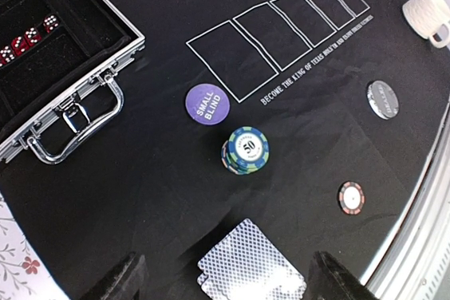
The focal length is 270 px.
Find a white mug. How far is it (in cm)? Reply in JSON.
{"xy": [427, 12], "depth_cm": 44.1}
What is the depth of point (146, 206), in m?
0.24
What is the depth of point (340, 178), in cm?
30.1
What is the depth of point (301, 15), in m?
0.38
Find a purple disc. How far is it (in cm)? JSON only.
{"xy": [207, 104], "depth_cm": 28.4}
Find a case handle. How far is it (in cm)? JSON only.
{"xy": [94, 126], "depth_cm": 23.8}
